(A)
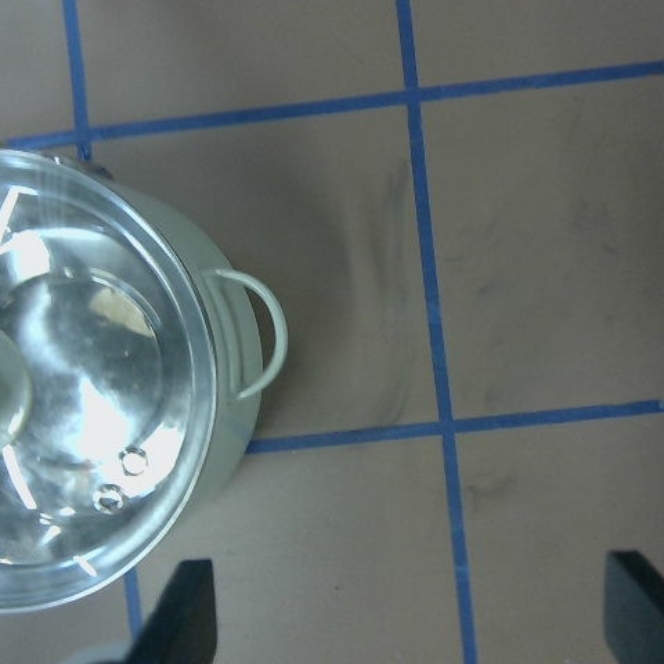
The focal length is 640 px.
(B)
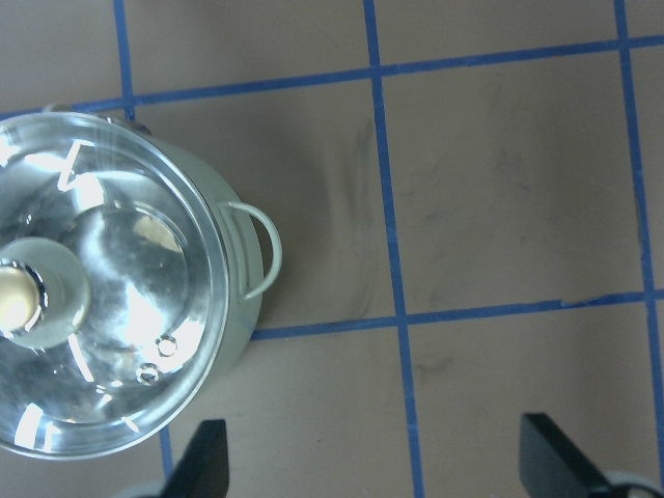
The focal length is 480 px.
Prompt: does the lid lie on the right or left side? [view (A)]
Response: left

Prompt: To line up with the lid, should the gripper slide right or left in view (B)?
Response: left

